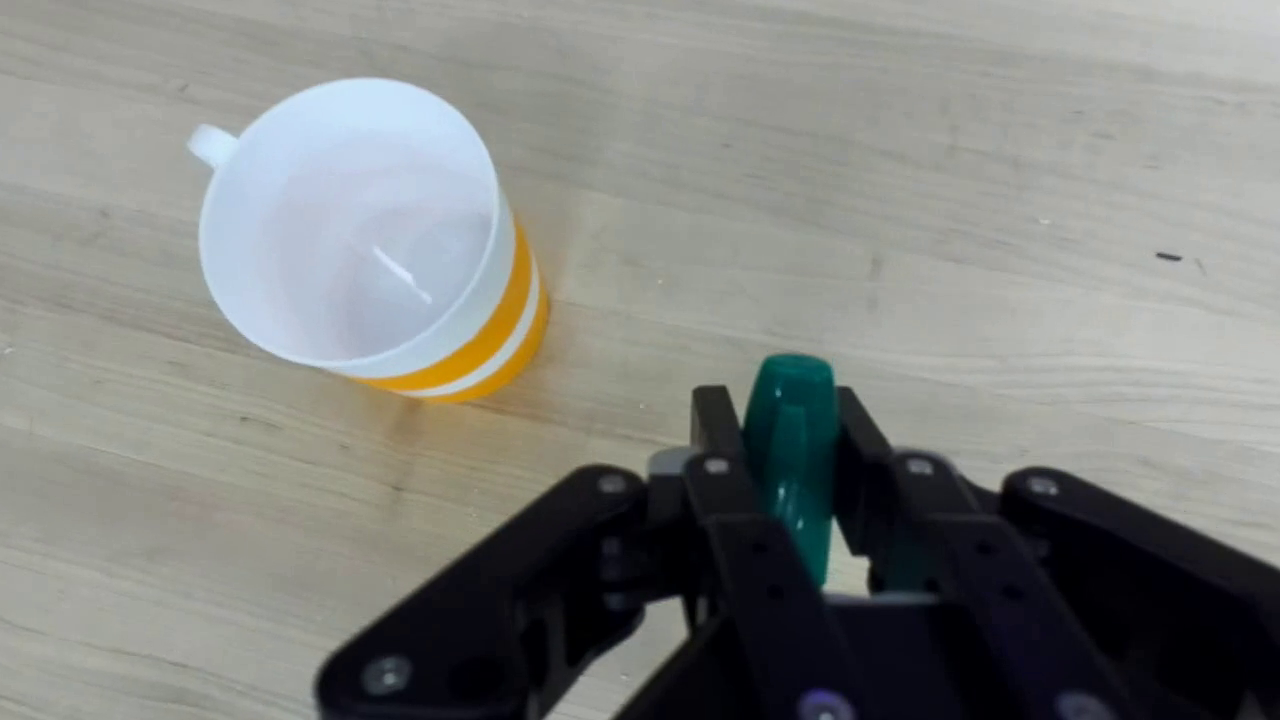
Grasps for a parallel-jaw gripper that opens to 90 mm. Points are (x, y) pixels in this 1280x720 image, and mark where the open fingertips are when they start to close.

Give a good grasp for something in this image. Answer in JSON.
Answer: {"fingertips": [[329, 399], [529, 196]]}

